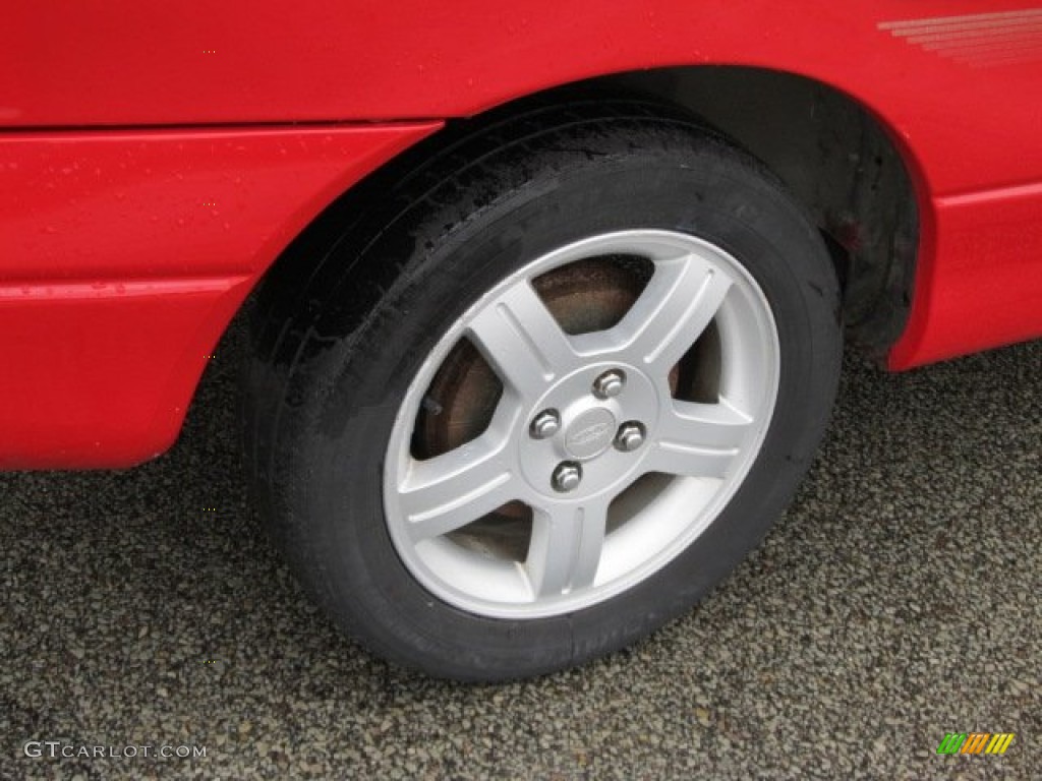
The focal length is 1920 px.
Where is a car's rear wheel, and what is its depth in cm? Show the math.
Position in the image: (544, 389)
Opposite edges: (302, 577), (790, 198)
Apparent size = √((790 - 302)² + (577 - 198)²) = 618 px
Actual size ≈ 56.4 cm
Depth = focal length · actual size / apparent size = 1920 · 56.4 / 618 = 175.2 cm
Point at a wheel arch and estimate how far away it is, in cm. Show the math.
Position in the image: (788, 143)
Opposite edges: (377, 170), (923, 201)
Apparent size = √((923 - 377)² + (201 - 170)²) = 547 px
Actual size ≈ 54.5 cm
Depth = focal length · actual size / apparent size = 1920 · 54.5 / 547 = 191.3 cm
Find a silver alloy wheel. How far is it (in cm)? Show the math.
Position in the image: (590, 433)
Opposite edges: (424, 587), (752, 280)
Apparent size = √((752 - 424)² + (587 - 280)²) = 449 px
Actual size ≈ 41.9 cm
Depth = focal length · actual size / apparent size = 1920 · 41.9 / 449 = 179.2 cm
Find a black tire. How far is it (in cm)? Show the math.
Position in the image: (429, 280)
Opposite edges: (279, 538), (758, 164)
Apparent size = √((758 - 279)² + (538 - 164)²) = 608 px
Actual size ≈ 52.9 cm
Depth = focal length · actual size / apparent size = 1920 · 52.9 / 608 = 167.1 cm
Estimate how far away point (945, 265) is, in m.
1.80
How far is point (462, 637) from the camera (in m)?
1.84
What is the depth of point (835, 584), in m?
2.07
